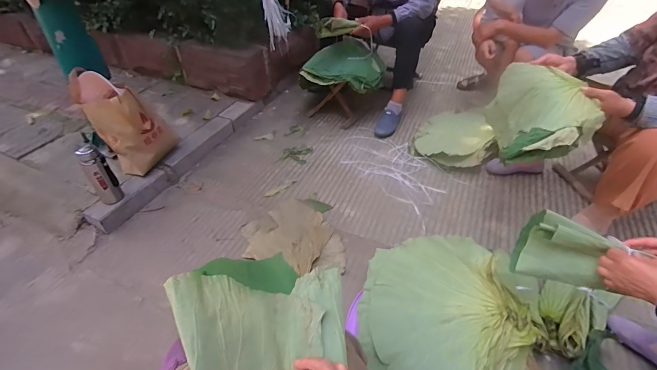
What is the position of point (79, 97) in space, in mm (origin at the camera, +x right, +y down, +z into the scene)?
(-1071, -378, 1362)

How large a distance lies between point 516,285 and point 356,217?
593mm

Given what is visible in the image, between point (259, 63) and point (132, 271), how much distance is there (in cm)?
121.9

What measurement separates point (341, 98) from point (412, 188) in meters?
0.765

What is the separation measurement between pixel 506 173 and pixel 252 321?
54.19 inches

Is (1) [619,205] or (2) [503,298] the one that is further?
(1) [619,205]

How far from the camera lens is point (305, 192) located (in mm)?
1448

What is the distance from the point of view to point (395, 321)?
0.779 m

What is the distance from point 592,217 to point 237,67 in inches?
68.16

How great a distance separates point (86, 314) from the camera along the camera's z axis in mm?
1044

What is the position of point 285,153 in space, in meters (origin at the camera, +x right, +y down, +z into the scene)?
(-0.224, -0.165, 1.683)

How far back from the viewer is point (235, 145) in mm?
1756

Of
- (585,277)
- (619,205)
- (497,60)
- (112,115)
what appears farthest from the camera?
(497,60)

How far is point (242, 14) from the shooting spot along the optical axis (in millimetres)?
1773

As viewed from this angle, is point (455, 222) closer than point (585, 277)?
No

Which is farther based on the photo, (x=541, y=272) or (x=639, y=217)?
(x=639, y=217)

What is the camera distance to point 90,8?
1.963 metres

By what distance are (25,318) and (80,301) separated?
162 mm

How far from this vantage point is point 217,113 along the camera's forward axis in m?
1.851

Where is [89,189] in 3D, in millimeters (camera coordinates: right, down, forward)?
(-1032, 19, 1372)

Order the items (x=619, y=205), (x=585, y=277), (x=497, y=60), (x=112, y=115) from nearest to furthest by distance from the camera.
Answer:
(x=585, y=277) → (x=619, y=205) → (x=112, y=115) → (x=497, y=60)

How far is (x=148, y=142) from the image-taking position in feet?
4.493

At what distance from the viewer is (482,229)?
4.333 ft
